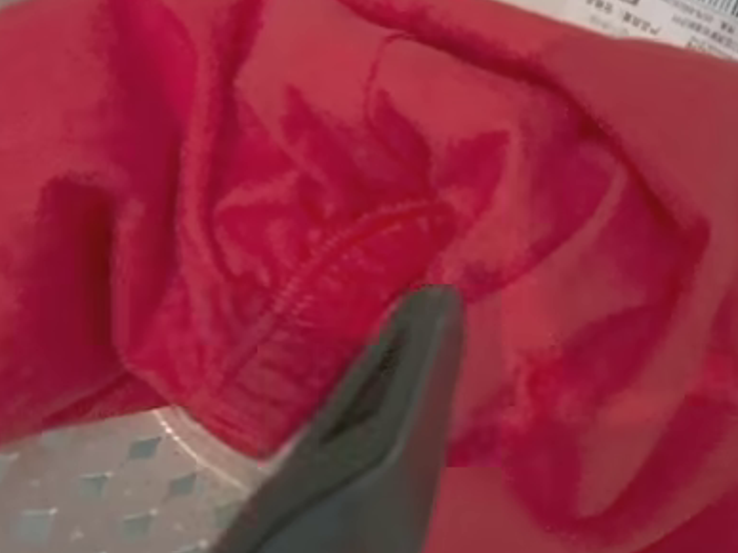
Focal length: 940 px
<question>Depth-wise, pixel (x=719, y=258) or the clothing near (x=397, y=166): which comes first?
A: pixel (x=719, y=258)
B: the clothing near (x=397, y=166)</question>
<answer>A</answer>
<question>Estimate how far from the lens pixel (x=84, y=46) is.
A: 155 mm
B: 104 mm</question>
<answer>A</answer>
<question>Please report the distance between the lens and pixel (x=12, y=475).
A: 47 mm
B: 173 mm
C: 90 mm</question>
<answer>B</answer>
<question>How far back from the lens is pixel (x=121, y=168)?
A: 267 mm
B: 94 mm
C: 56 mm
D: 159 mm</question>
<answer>D</answer>
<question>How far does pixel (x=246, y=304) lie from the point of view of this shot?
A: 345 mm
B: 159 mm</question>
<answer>B</answer>
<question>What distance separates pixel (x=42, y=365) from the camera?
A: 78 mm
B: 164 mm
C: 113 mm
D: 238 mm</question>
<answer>B</answer>
